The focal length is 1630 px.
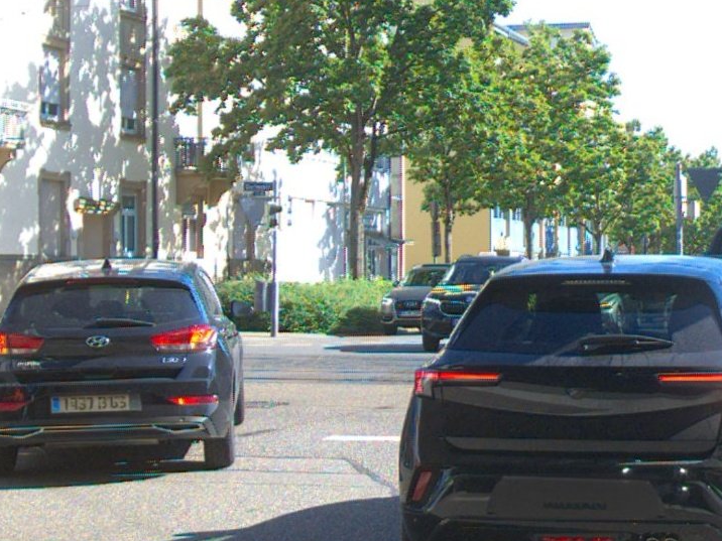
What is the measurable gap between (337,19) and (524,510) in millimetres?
35967

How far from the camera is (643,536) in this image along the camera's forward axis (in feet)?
21.9

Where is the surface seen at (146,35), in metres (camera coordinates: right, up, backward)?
(-6.29, 6.67, -49.83)

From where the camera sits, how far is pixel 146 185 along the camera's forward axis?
4974 centimetres

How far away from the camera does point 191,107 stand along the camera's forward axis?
44733 mm

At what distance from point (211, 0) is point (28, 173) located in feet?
40.0

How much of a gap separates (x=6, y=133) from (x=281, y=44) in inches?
285

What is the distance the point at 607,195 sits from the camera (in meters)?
78.7

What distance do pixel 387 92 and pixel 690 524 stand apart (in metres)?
39.4

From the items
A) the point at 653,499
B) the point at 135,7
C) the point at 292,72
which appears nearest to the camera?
the point at 653,499

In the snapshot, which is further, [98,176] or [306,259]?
[306,259]

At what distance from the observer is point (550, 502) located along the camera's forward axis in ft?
21.8

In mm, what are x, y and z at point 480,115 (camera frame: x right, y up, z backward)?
(3435, 4243, -46740)

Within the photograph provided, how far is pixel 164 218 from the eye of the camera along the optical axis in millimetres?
50623

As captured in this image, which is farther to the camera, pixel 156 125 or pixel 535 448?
pixel 156 125

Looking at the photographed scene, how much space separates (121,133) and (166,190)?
289 cm

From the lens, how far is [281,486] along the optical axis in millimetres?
11416

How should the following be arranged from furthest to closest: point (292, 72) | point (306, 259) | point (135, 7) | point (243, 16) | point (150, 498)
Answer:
point (306, 259) > point (135, 7) > point (243, 16) > point (292, 72) > point (150, 498)

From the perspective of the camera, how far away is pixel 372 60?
142 feet

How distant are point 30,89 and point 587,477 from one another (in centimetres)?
3863

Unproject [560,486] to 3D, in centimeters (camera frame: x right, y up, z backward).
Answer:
(81, -84, -663)

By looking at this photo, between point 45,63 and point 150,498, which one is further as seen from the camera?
point 45,63

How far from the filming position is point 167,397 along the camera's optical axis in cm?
1150
